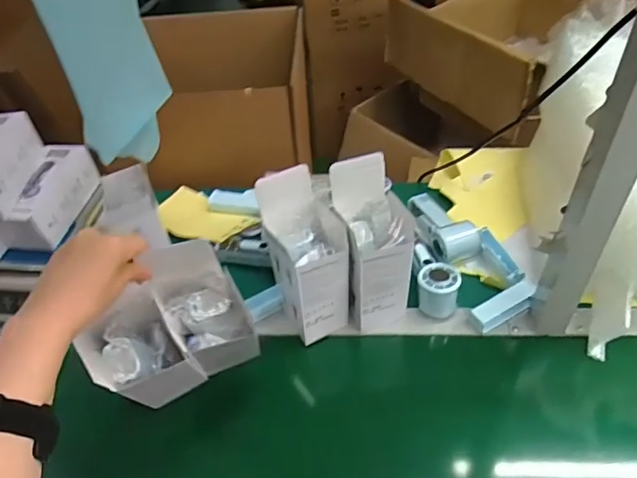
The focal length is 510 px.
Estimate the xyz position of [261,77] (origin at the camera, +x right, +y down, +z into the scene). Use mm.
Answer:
(-137, -387, 1206)

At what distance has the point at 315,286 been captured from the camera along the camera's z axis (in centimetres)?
65.2

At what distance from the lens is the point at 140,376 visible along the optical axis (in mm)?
476

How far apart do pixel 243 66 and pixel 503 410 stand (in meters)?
0.908

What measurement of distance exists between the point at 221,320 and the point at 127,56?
314 mm

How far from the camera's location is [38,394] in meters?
0.335

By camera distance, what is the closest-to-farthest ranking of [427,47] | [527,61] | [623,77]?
[623,77], [527,61], [427,47]

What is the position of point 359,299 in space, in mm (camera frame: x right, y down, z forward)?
(54, 82, 683)

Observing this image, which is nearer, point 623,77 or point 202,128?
point 623,77

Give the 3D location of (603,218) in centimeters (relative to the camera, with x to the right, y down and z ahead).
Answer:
(30.3, -2.2, 54.9)

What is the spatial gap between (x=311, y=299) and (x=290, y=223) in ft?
0.362

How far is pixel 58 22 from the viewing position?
270 mm

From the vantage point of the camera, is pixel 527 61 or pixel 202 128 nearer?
pixel 202 128

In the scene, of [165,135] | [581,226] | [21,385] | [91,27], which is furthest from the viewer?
[165,135]

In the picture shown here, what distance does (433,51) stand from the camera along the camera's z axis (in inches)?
53.18

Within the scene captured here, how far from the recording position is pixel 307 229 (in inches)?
25.06

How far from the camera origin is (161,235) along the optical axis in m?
0.705

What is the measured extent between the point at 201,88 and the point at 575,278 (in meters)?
0.898

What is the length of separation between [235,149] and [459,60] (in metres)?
0.677

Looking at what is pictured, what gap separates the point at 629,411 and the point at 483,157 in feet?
1.575

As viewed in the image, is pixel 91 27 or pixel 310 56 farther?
pixel 310 56

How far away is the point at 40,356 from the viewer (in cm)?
34.7

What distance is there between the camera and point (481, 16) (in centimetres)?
176.3
